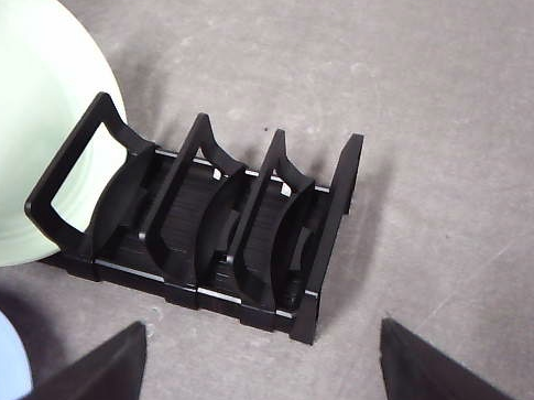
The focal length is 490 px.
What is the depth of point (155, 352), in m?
0.33
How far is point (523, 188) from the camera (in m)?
0.38
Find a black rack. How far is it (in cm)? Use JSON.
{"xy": [206, 233], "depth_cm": 34.9}
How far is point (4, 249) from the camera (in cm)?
32.2
